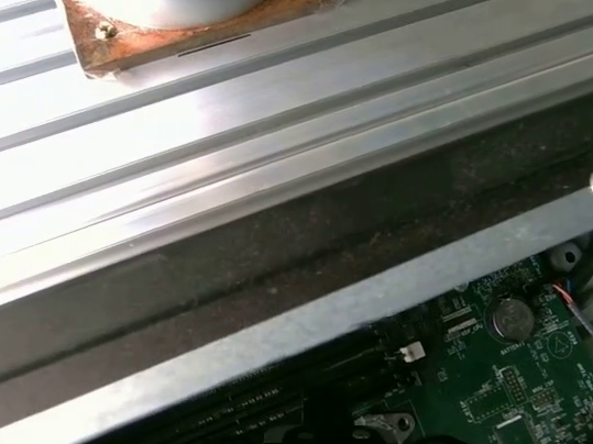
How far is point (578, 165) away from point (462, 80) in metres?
0.22

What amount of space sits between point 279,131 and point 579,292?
0.594ft

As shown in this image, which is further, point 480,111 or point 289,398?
point 480,111

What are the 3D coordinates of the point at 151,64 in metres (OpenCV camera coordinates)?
(-0.083, -0.090, 0.249)

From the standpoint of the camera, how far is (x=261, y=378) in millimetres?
190

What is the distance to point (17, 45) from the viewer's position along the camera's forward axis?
0.25 meters

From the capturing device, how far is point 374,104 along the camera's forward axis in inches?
9.93

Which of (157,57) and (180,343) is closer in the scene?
(180,343)

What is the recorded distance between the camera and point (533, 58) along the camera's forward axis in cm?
26.7

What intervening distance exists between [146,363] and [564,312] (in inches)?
8.56

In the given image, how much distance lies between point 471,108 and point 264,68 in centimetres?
12.3

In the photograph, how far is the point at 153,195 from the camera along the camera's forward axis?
0.23 metres

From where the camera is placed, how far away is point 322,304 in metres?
0.06

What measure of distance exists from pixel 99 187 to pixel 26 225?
4.1 centimetres

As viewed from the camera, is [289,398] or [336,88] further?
[336,88]

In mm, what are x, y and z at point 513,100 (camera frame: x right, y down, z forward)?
(130, -73, 259)

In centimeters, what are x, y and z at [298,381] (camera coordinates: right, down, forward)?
(0.1, 7.1, 19.1)

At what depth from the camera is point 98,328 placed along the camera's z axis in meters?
0.05

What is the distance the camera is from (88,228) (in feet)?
0.74

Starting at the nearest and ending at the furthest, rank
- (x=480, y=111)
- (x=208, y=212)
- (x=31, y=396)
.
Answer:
(x=31, y=396) < (x=208, y=212) < (x=480, y=111)

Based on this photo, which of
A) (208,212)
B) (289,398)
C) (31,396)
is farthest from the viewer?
(208,212)

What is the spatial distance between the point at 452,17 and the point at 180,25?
16.4cm

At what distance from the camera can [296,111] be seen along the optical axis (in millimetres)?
248
